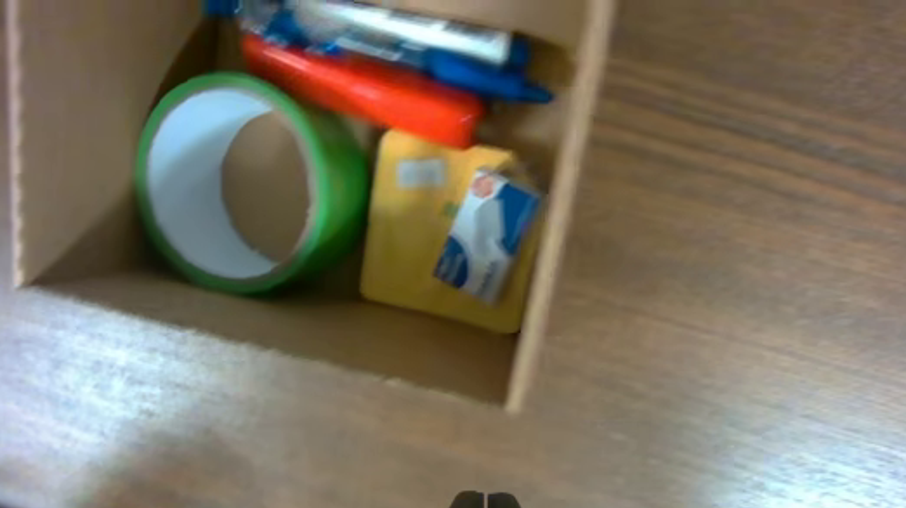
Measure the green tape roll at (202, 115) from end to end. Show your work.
Actual size ~ 8.9 cm
Endpoints: (203, 285), (292, 99)
Size in pixels = sqrt((292 - 203)**2 + (285 - 99)**2) = 206 px
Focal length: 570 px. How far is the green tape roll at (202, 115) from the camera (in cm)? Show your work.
Distance = focal length * actual size / size in pixels = 570 * 8.9 / 206 = 24.6 cm
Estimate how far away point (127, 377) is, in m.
0.330
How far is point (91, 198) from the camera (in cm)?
22.4
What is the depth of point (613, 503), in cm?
29.2
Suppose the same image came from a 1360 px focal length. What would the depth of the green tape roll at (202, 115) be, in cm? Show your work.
Distance = focal length * actual size / size in pixels = 1360 * 8.9 / 206 = 58.8 cm
